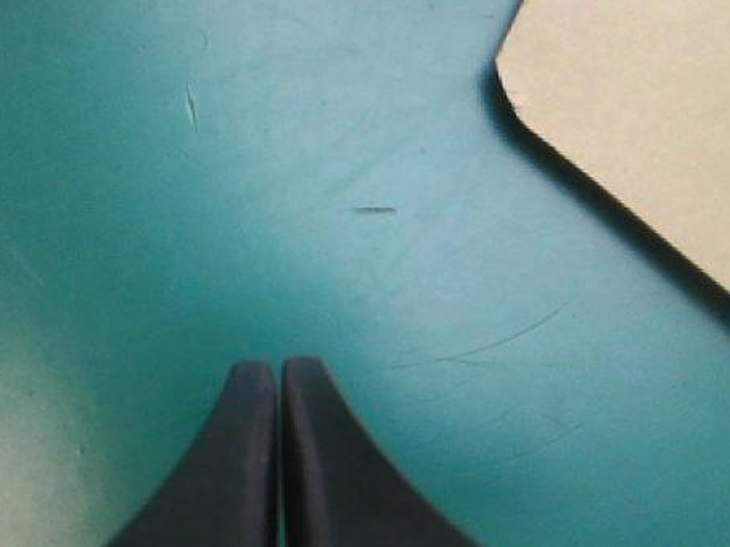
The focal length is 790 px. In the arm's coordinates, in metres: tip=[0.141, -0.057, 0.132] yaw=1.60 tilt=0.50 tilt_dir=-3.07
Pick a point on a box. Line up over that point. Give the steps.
Box: pixel (679, 74)
Spot straight below the gripper: (283, 382)
Gap right in the image ≈ 0.094 m
Gap up in the image ≈ 0.068 m
Image right, in the arm's axes = (cos(yaw), sin(yaw)) = (cos(1.60), sin(1.60)) = (-0.029, 1.000)
Image up, in the arm's axes = (-sin(yaw), cos(yaw)) = (-1.000, -0.029)
Move = gap right · image right + gap up · image up = 0.094 · (-0.029, 1.000) + 0.068 · (-1.000, -0.029) = (-0.071, 0.092) m
New position = tip + move = (0.141, -0.057) + (-0.071, 0.092) = (0.070, 0.035) m
Length of the move = √((-0.071)² + 0.092²) = 0.116 m
Lined up already (within 0.02 m)? 0.116 ≥ 0.02, so no
